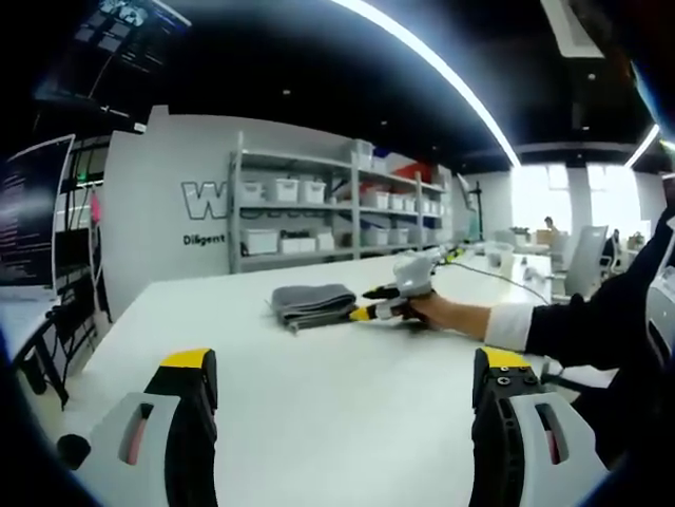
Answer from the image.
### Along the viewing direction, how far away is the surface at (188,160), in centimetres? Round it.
about 207cm

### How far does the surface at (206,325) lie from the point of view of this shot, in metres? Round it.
about 0.43m

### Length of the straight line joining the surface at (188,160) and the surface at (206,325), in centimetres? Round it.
about 259cm

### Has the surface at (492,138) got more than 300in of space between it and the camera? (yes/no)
no

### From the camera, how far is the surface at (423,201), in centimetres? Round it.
about 392cm

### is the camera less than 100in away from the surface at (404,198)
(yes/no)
no

